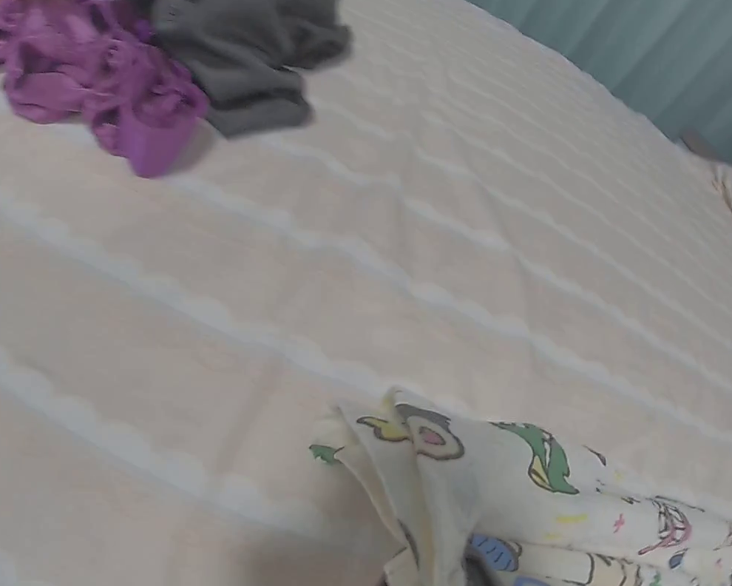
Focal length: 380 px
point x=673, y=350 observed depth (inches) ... 11.9
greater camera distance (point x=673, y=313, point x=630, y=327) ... point x=673, y=313
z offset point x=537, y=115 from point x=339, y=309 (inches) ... 11.8
